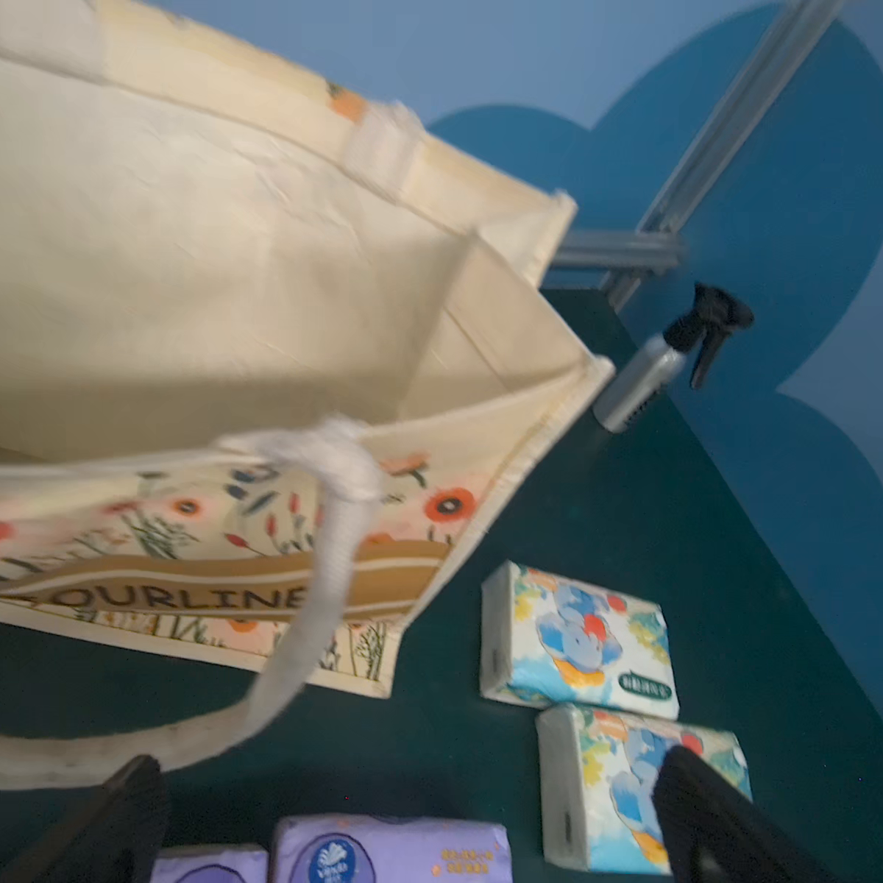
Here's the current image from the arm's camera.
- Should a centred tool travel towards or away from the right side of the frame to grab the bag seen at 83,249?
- away from
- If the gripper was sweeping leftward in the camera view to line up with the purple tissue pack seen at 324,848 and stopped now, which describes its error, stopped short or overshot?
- stopped short
